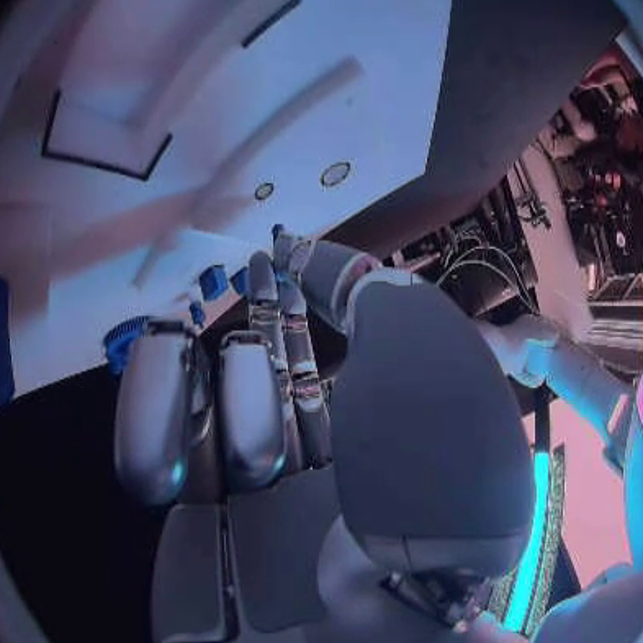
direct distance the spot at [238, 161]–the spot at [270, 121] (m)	0.023
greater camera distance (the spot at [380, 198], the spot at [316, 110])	spot at [380, 198]
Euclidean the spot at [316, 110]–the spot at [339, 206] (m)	0.112
